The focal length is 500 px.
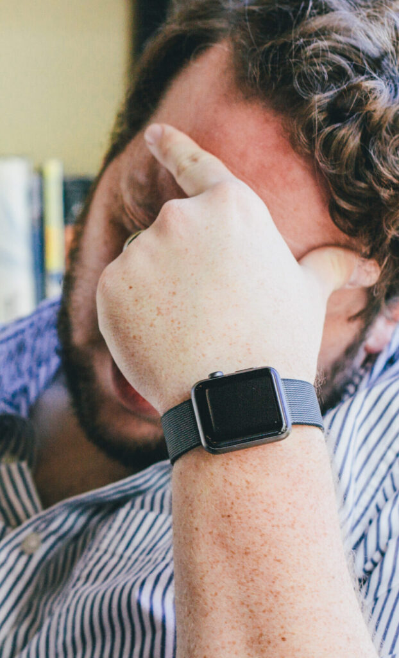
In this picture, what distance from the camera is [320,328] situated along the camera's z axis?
625mm

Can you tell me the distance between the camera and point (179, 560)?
53 centimetres

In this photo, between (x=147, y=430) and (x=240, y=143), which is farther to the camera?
(x=147, y=430)

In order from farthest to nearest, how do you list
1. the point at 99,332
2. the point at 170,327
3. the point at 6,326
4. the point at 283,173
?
the point at 6,326, the point at 99,332, the point at 283,173, the point at 170,327

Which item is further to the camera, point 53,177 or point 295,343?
point 53,177

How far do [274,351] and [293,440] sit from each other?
10cm

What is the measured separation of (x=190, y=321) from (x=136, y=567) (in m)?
0.47

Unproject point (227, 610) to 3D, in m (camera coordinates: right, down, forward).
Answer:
(0.03, 0.28, 0.50)

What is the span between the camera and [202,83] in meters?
0.85

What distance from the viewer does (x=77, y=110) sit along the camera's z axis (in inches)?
82.5

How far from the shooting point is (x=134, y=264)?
61 cm

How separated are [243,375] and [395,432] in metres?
0.44

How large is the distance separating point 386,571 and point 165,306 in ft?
1.62

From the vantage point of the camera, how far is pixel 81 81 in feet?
6.83

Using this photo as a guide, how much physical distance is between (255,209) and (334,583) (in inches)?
17.0

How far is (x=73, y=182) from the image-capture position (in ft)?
6.75

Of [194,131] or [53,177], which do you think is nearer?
[194,131]

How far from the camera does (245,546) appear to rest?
1.67 feet

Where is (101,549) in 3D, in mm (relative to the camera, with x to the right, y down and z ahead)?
(-169, 380, 860)

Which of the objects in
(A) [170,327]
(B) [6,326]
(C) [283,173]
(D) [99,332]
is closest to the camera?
(A) [170,327]

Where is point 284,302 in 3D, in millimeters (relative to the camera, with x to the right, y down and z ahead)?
(100, -31, 588)

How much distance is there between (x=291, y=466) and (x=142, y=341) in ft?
0.71

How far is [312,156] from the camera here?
729mm
